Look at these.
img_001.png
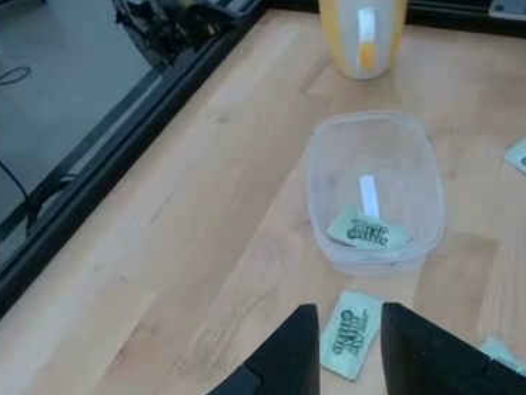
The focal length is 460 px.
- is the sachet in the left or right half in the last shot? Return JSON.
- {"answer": "right"}
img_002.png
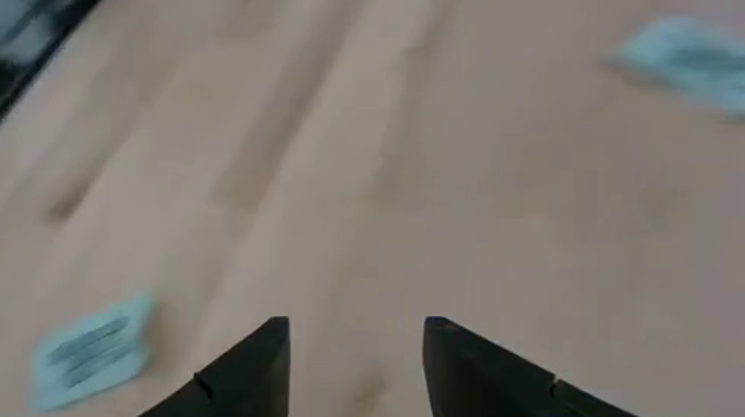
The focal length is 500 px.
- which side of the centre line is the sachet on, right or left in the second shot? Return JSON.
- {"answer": "left"}
